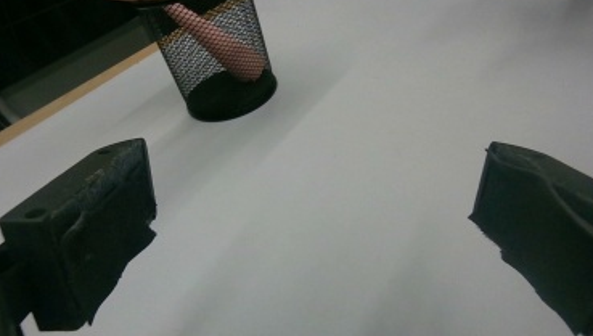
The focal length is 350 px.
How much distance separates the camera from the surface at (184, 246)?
19.4 cm
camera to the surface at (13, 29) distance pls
135.9 cm
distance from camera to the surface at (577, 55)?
25.3 cm
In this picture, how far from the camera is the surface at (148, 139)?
29.1 cm
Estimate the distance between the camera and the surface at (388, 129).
23.4 cm
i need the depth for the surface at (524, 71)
25.1 cm
